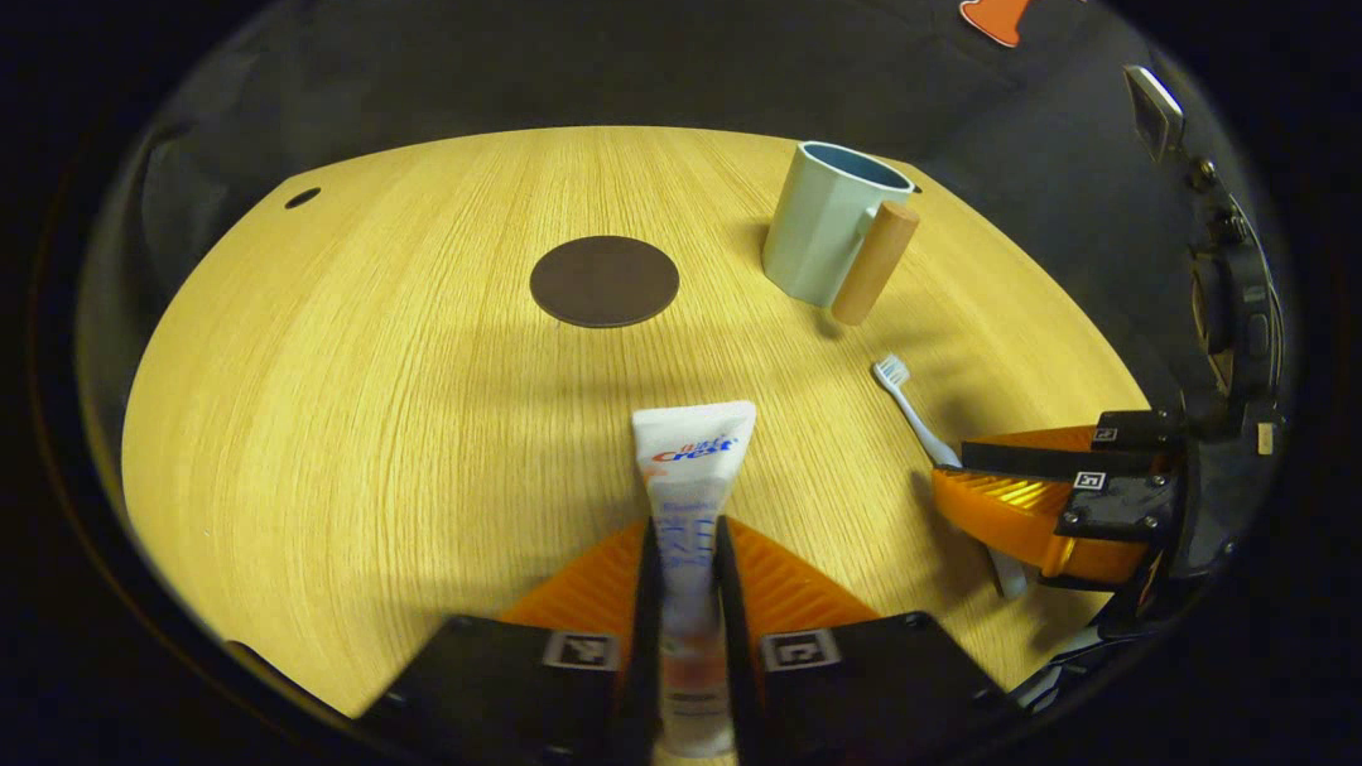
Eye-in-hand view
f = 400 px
### What distance separates the cup at 843,194 from the white toothpaste tube at 692,441?
178 mm

### What's the depth of the dark round coaster at 602,283 in this frame?
251 mm

### open gripper how much for the dark round coaster at 602,283?
99 mm

### Is the white toothpaste tube at 692,441 or the cup at 843,194 the nearer one?
the white toothpaste tube

